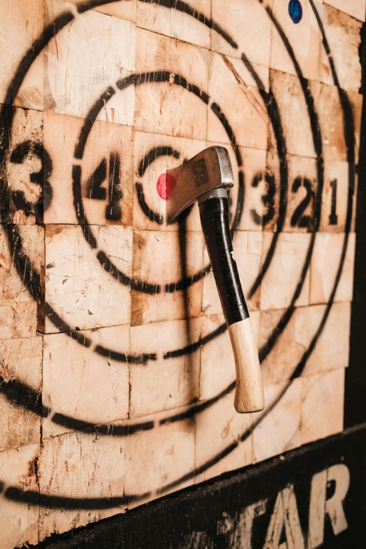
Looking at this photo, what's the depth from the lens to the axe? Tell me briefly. Approximately 108.4 cm.
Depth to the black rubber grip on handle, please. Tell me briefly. Roughly 108.5 cm.
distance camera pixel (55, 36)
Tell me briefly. Pixel (55, 36) sits about 101.7 cm away.
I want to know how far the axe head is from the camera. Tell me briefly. About 109.8 cm from the camera.
